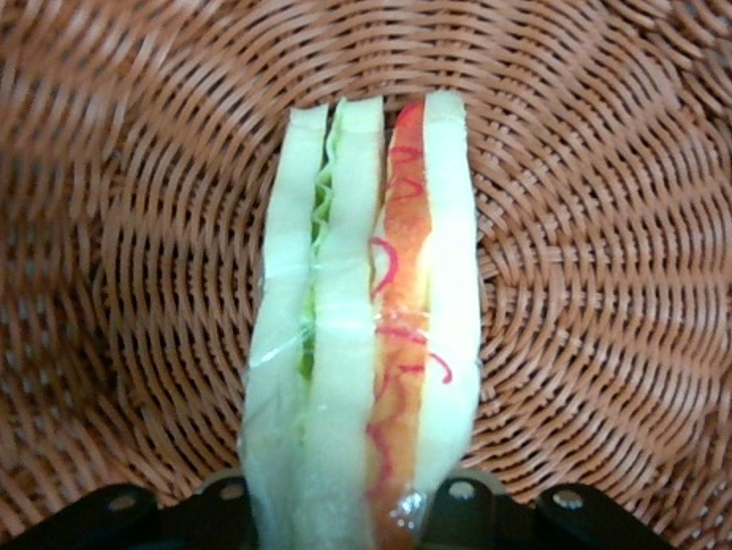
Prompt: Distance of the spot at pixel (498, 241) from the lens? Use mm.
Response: About 198 mm.

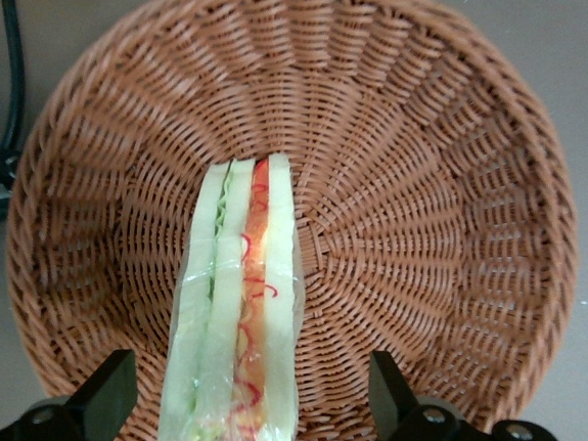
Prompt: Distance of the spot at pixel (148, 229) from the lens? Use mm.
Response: About 237 mm.

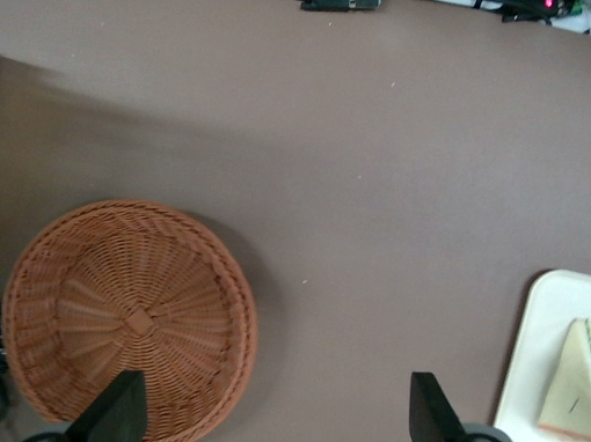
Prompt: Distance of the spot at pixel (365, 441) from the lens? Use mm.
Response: About 542 mm.

